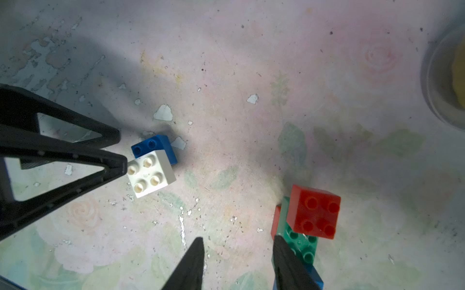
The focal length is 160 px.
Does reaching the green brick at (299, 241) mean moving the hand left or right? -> right
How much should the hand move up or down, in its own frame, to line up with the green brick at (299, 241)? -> down by 1.8 inches
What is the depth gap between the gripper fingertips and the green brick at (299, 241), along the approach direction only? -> about 1.3 inches
